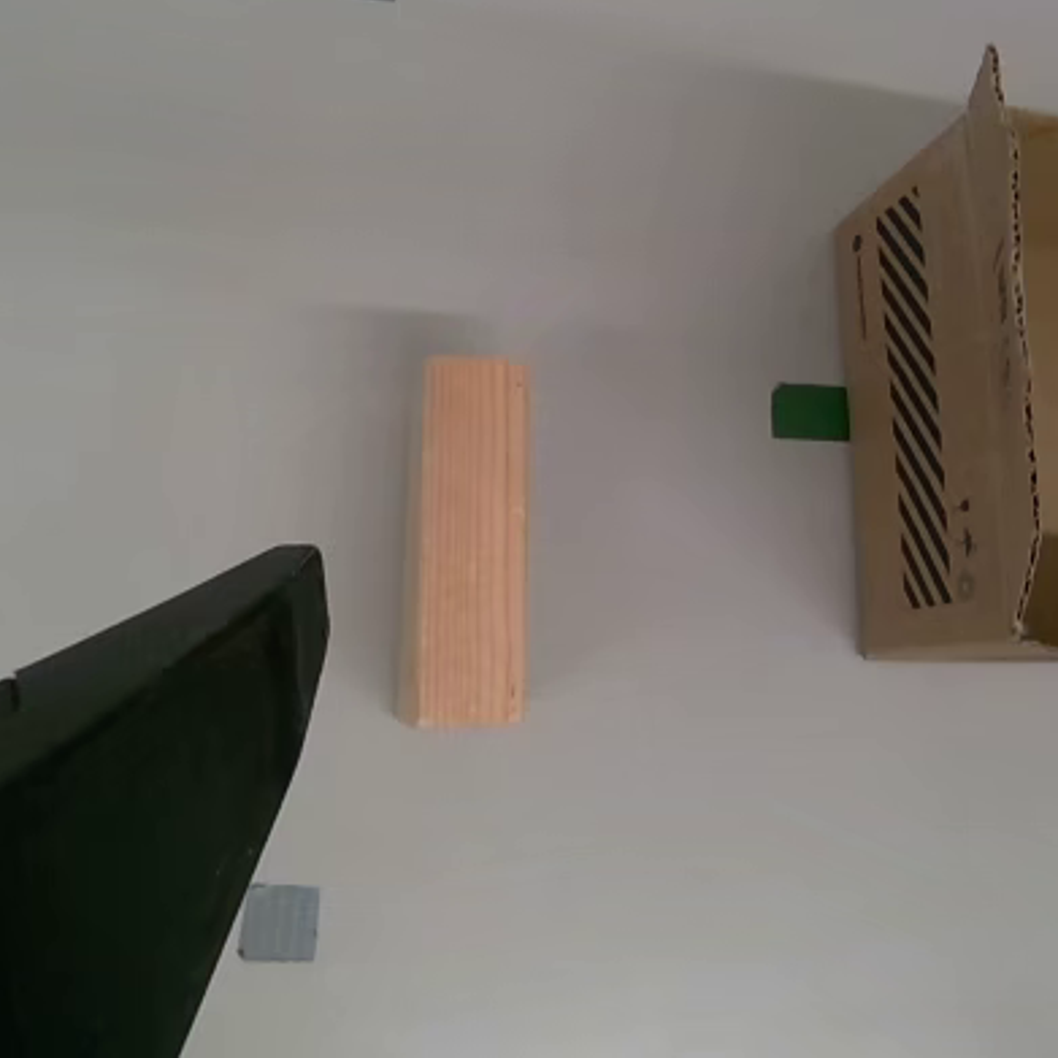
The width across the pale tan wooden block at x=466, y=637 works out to 4 cm.
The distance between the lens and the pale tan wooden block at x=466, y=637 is 34 cm.
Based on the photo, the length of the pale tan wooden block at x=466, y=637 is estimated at 12 cm.
